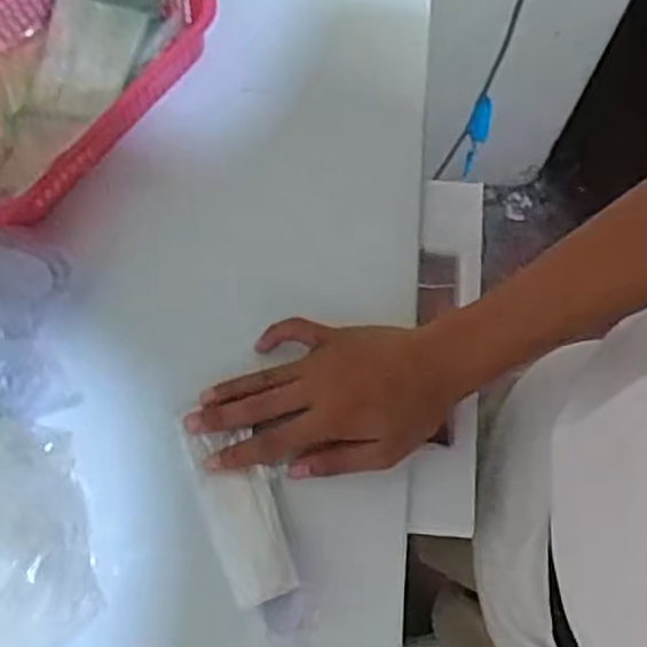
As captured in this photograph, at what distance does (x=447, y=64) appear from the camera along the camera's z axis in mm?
1026

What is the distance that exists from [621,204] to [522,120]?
33.64 inches

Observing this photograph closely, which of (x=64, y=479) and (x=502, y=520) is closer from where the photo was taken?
(x=64, y=479)

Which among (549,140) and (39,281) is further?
(549,140)

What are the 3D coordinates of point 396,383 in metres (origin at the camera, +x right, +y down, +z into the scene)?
(0.047, 0.038, 0.495)

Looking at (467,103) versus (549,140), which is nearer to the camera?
(467,103)

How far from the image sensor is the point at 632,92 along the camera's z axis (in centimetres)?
158.4

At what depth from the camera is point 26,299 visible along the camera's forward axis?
1.697ft

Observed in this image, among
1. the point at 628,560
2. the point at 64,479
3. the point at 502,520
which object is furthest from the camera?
the point at 502,520

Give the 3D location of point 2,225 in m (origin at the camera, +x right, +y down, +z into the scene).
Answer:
(-0.213, -0.065, 0.531)

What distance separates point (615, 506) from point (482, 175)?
43.32 inches

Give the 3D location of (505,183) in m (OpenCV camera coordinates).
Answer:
(0.342, -0.261, 1.449)

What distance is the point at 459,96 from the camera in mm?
1066

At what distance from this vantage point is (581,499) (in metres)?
0.420

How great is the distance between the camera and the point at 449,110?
1.080 meters

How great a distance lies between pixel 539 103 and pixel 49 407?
0.938 meters

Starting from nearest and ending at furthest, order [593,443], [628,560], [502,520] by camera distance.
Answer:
[628,560]
[593,443]
[502,520]

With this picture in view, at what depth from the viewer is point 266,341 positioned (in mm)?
532

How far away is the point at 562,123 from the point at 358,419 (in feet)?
3.076

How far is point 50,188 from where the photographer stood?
0.540m

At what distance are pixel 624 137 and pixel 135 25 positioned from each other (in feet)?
4.425

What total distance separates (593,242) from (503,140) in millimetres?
900

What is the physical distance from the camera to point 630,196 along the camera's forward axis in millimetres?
439
